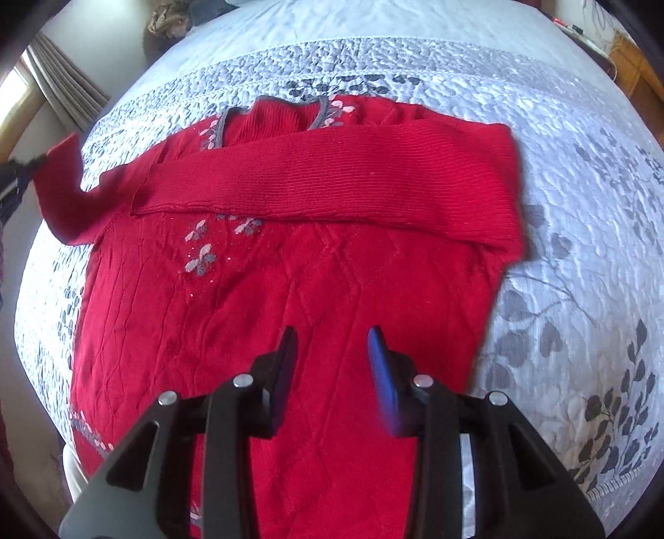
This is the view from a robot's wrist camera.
- Is the red knit sweater located at (x=257, y=299) less than 90 millimeters out from the lens?
= No
- Tell me how far into the scene the spot at pixel (x=318, y=306) sits, measured from the camera. I need it in mm.
= 168
- Tell me the distance from the viewpoint to the spot at pixel (x=309, y=294). I need it in mm.
= 173
- From the camera, how far is the spot at pixel (x=339, y=189)? I need it in mm.
= 192
- Of the two, the spot at pixel (x=402, y=479) and the spot at pixel (x=491, y=183), which one is farther back?
= spot at pixel (x=491, y=183)
